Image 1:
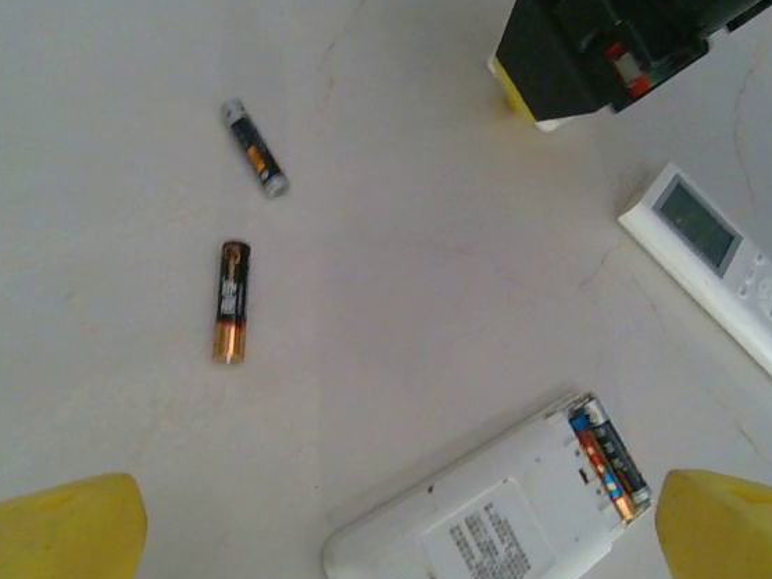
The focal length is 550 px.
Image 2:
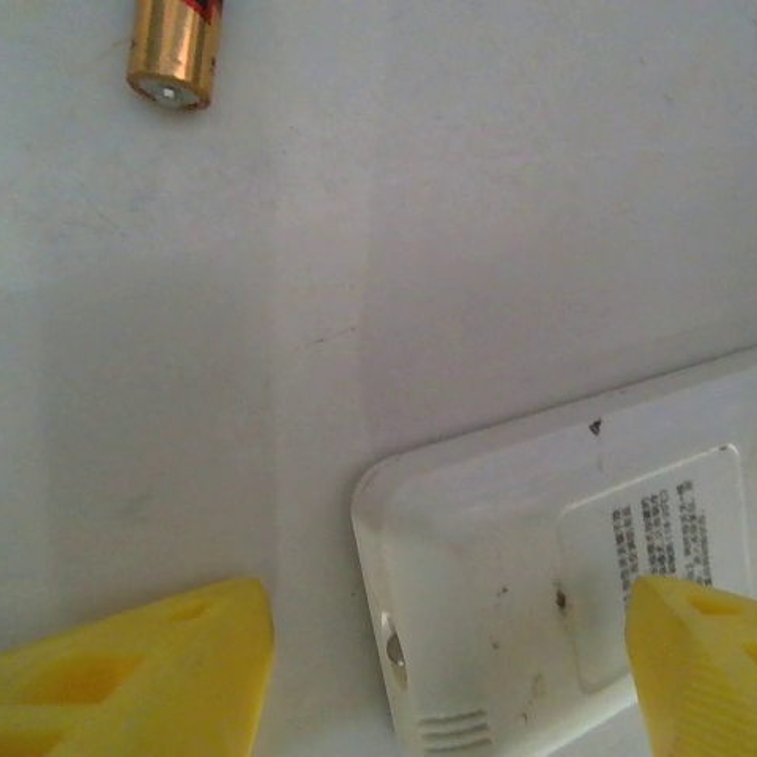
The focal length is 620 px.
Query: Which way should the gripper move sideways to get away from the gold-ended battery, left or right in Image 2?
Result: right
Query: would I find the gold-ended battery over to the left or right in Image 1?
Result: left
